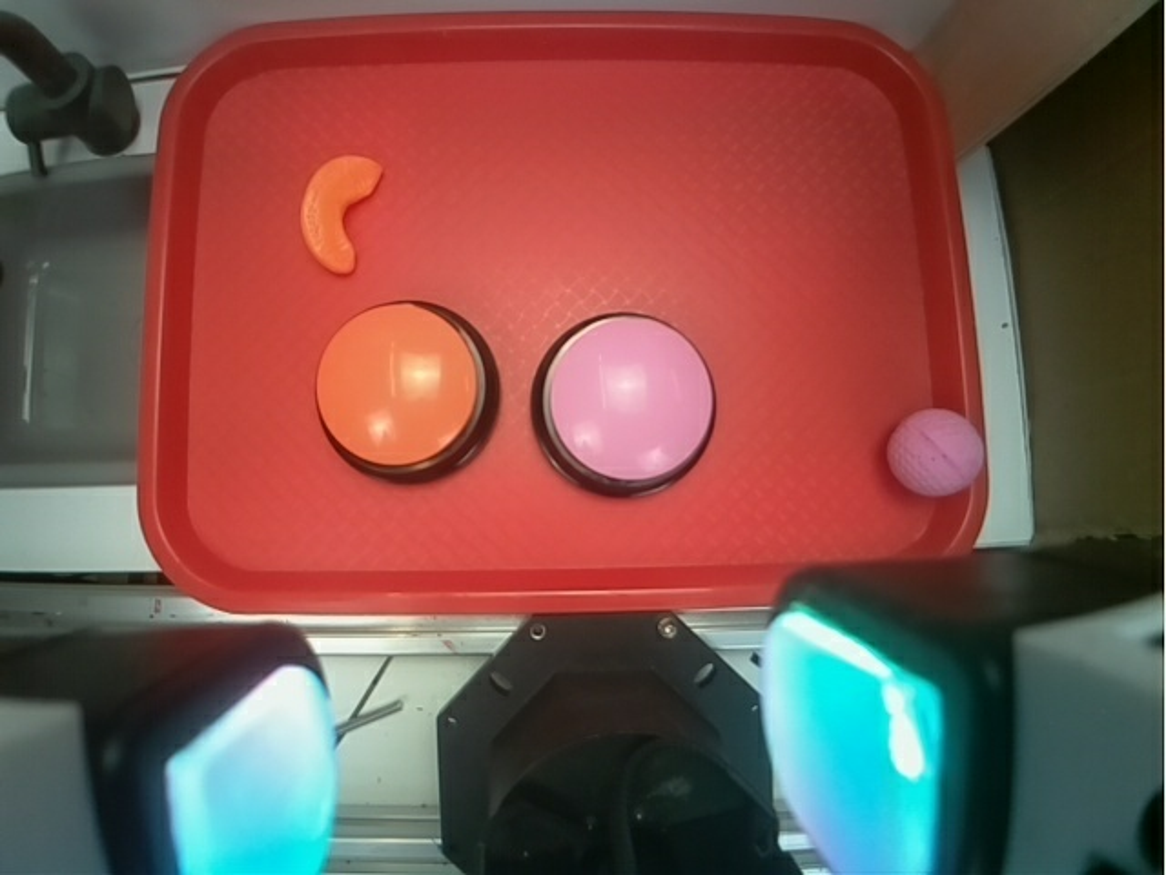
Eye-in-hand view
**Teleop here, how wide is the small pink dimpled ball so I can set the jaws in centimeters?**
4 cm, roughly.

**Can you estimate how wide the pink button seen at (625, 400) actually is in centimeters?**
Looks like 8 cm.

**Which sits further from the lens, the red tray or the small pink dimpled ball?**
My answer is the red tray.

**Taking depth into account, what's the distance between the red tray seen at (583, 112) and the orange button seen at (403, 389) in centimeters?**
18 cm

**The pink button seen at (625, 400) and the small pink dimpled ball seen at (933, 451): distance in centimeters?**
roughly 14 cm

